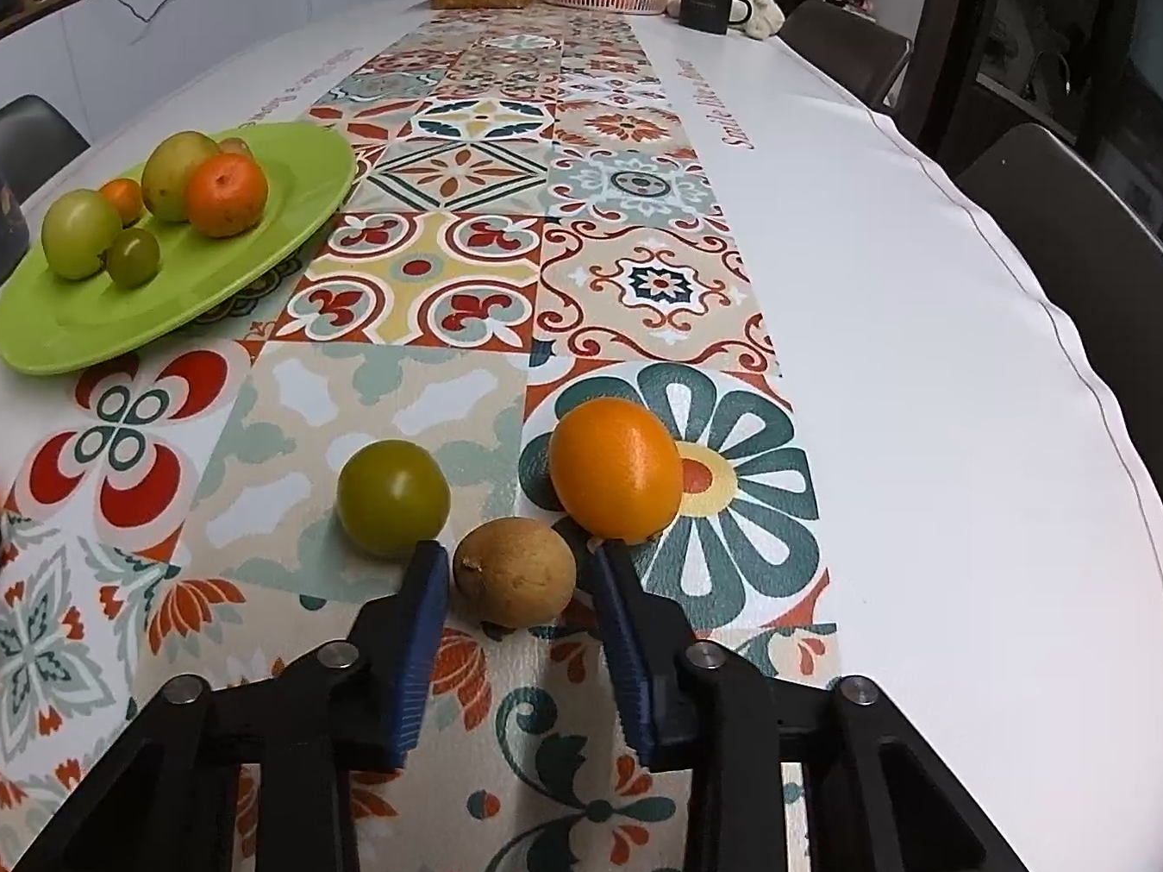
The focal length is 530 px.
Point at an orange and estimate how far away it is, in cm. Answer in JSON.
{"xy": [616, 467], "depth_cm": 12.1}
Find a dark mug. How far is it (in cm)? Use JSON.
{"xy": [707, 4], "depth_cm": 61.9}
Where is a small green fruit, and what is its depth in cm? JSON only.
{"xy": [392, 498], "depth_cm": 11.9}
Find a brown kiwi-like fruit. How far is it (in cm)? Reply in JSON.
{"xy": [515, 571], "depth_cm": 10.8}
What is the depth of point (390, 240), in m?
0.223
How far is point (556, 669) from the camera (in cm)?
11.6
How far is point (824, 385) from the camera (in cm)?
17.6
